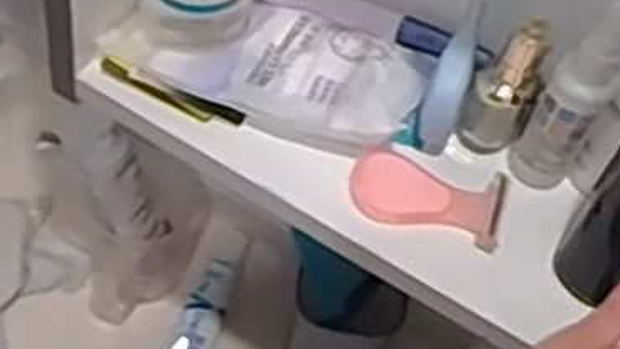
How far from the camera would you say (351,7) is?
2.015 ft

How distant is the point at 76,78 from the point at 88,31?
2.8 centimetres

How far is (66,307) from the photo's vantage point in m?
0.828

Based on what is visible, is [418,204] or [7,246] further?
[7,246]

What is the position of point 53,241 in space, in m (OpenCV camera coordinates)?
(-0.201, 0.052, 0.854)

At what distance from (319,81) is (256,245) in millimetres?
319

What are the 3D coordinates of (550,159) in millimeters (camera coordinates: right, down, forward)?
(116, -7, 560)

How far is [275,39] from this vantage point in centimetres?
59.7

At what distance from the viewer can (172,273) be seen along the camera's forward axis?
853 mm

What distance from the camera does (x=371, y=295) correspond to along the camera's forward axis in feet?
2.552

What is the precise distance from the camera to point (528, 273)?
0.547m

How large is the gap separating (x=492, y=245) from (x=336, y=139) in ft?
0.302

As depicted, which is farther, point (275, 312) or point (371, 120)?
point (275, 312)

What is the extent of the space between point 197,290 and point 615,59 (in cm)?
41.0

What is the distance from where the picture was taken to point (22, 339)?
2.633 ft

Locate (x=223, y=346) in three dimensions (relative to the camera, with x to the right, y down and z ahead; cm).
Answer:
(-6.5, 12.9, 82.8)

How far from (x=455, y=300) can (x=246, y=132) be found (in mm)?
136

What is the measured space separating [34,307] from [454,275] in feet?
1.291

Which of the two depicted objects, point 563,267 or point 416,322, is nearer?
point 563,267

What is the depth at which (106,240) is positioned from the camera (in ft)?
2.563

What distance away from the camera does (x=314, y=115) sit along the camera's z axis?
567 mm
